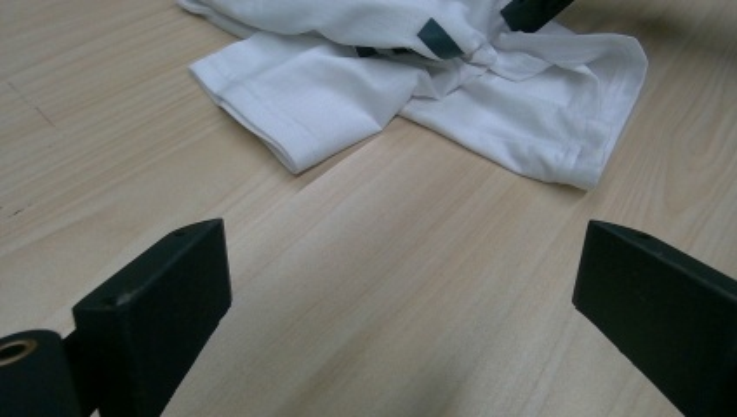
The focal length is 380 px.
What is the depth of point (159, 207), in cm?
16.7
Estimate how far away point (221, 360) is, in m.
0.14
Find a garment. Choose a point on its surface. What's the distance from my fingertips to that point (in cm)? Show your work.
Where the fingertips would meet: at (400, 233), depth ≈ 11.4 cm
Garment: at (341, 65), depth ≈ 20.6 cm
Ahead = object depth − fingertip depth = 20.6 − 11.4 = 9.2 cm
Right of the fingertips ≈ -2.4 cm
Down from the fingertips ≈ -8.6 cm
Total distance = √(ahead² + right² + down²) = √(9.2² + (-2.4)² + (-8.6)²) = 12.8 cm
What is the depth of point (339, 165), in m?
0.19
